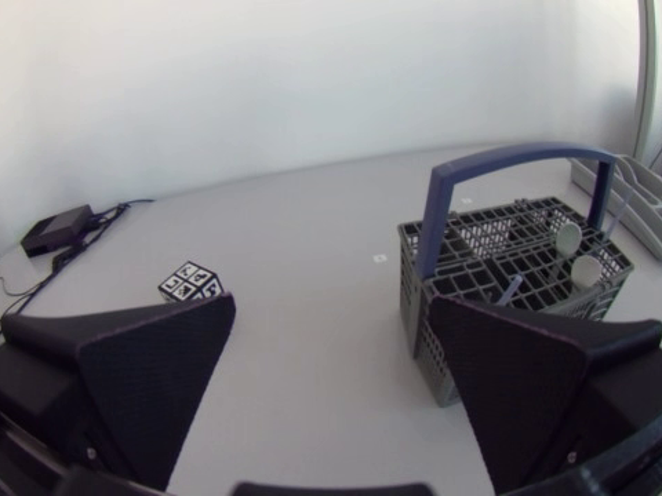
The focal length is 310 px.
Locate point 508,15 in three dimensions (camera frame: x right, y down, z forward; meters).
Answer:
(0.485, -0.618, 0.569)

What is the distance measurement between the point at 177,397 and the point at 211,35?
0.723 meters

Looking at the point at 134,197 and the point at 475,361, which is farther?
the point at 134,197

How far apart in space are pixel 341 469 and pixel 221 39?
0.769 meters

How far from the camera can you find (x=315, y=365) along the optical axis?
1.054ft

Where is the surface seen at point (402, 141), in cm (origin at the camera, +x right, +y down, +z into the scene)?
(18.4, -27.4, 76.0)

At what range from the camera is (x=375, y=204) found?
57.7 cm

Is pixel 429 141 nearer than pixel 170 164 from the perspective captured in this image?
No

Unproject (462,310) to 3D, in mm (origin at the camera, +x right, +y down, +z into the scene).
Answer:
(39, 19, 85)

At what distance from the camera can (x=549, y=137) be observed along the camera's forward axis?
80.8cm

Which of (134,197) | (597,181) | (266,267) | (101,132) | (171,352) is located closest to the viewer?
(171,352)

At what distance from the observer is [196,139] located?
67.4 cm

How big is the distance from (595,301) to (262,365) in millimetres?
347

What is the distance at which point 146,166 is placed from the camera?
0.685 meters

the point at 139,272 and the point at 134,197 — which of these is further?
the point at 134,197

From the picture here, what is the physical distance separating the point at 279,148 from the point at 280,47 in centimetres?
24.5

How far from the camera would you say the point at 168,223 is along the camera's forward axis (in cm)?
61.3

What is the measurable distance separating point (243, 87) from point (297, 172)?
24.5 cm

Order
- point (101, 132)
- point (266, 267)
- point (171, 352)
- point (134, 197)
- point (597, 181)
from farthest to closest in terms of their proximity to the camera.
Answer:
point (134, 197) → point (101, 132) → point (266, 267) → point (597, 181) → point (171, 352)

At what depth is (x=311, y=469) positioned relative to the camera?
228mm

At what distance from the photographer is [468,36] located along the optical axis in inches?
23.88

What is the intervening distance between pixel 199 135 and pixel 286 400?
2.066 feet

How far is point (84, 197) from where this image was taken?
0.692 meters
